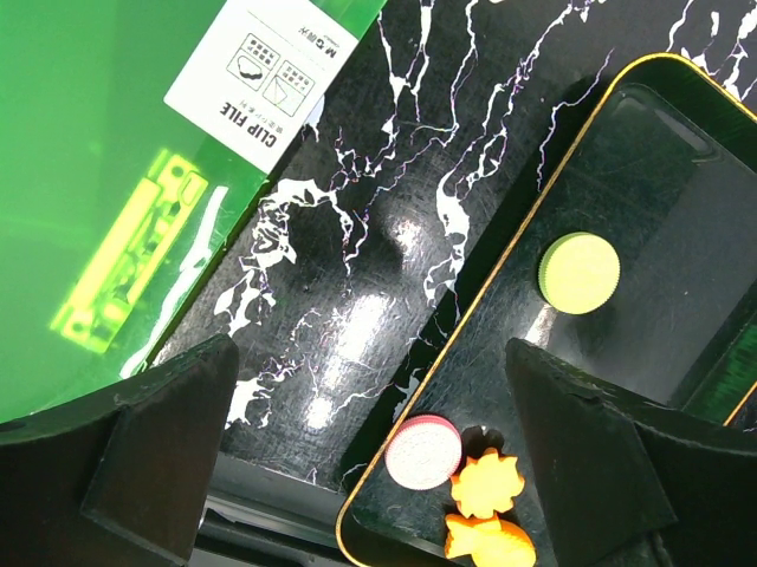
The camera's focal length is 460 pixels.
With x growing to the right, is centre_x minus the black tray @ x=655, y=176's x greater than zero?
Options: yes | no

no

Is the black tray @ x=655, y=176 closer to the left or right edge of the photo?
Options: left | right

right

